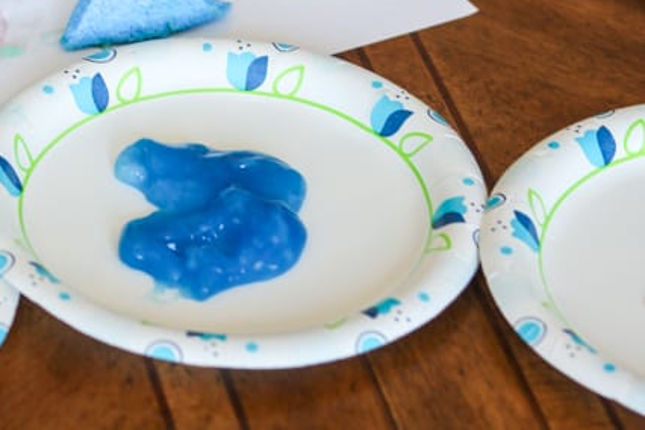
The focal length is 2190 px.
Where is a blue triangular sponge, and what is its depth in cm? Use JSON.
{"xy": [135, 5], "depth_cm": 91.2}
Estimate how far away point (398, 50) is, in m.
0.913
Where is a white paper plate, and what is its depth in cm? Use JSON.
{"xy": [229, 102], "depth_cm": 87.0}
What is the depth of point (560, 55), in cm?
90.5
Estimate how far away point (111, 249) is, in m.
0.806
